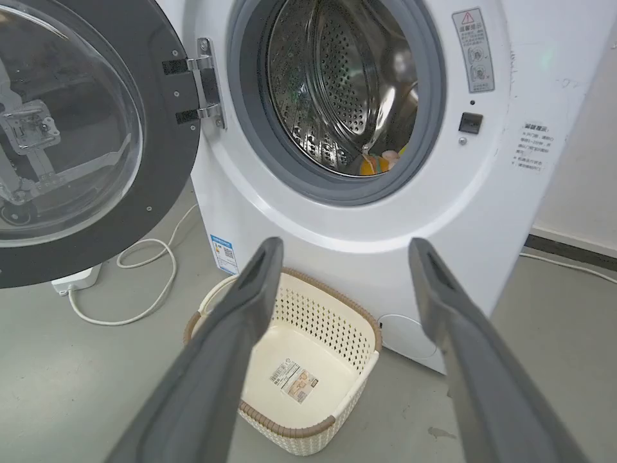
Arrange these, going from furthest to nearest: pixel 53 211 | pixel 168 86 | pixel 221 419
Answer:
1. pixel 168 86
2. pixel 53 211
3. pixel 221 419

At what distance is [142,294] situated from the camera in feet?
2.684

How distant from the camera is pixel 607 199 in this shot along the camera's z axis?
2.266ft

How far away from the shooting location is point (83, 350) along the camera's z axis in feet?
2.284

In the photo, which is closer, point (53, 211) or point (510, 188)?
point (510, 188)

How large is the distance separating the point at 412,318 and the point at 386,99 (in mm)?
523

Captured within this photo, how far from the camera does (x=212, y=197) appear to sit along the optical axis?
671 mm

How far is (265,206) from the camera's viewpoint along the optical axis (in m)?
0.608

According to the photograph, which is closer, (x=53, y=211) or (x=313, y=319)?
(x=53, y=211)

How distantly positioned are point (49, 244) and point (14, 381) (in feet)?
1.272

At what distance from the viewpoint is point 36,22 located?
329 mm

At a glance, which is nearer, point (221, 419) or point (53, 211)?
point (221, 419)

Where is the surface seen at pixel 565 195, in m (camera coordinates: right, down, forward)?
(0.665, -0.094, 0.744)

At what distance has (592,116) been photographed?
0.635 meters

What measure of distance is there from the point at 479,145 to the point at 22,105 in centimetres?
50.8

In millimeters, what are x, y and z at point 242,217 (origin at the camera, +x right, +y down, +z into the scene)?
(-132, -28, 649)

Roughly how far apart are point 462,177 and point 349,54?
517mm

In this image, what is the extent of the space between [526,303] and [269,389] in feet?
2.051

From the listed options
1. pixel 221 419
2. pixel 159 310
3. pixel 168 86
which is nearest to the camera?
pixel 221 419

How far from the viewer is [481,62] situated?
303 millimetres

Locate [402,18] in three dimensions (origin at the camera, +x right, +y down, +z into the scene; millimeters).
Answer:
(100, -227, 321)

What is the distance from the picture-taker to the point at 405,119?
2.451 feet

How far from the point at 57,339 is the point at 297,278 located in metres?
0.558
